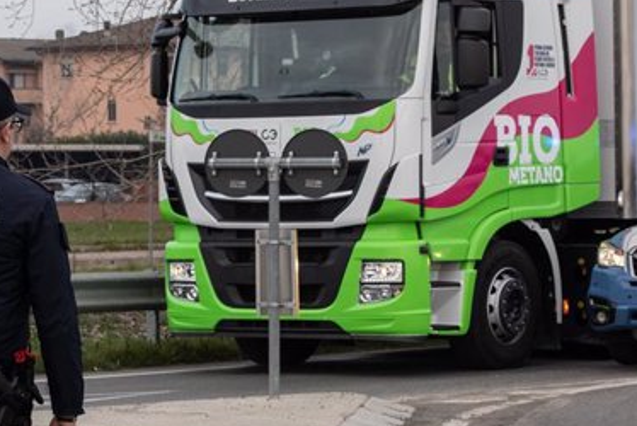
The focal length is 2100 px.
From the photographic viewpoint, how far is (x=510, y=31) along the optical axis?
16.5 meters

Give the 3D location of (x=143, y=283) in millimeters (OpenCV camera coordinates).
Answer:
(-1515, 614, 18224)

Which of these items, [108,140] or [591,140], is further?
[108,140]

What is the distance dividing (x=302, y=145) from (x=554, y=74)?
236 centimetres

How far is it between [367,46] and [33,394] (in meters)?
9.80

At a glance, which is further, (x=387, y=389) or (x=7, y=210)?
(x=387, y=389)

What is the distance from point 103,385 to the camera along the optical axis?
15913mm

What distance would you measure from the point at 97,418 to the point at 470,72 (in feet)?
17.1

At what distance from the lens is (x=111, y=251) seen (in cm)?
5037

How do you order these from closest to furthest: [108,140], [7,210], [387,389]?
[7,210] → [387,389] → [108,140]

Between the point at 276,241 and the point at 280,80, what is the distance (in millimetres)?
3079

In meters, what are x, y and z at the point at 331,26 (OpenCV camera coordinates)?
(0.10, -1.41, 15.92)

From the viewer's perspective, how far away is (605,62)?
56.9 feet

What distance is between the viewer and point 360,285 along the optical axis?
51.6 feet

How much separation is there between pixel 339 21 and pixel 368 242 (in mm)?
1697

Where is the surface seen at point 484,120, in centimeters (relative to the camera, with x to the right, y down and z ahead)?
(126, -71, 1607)

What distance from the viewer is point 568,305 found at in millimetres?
17448

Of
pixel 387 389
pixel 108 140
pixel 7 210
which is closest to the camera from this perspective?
pixel 7 210

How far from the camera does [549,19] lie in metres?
16.8

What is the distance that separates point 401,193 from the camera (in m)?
15.5

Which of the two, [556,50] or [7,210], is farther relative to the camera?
[556,50]

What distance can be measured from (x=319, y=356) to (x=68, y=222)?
160ft

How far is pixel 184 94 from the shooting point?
16.4 meters
